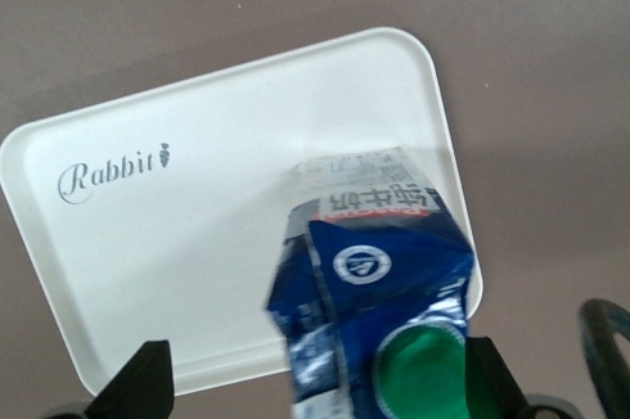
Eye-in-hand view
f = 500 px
Is the tray at pixel (207, 228) closer to the image's right edge than to its left edge?
[a] no
[b] yes

[a] no

Which vertical edge of the picture, right or left, is furthest from the tray at pixel (207, 228)?
[a] left
[b] right

[b] right

